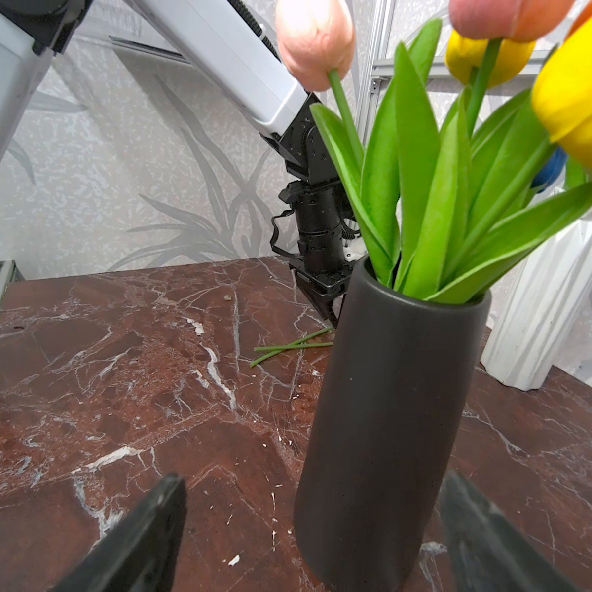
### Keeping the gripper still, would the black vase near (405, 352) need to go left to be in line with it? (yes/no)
yes

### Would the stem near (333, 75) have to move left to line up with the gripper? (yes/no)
yes

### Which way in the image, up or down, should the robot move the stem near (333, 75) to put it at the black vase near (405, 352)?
down

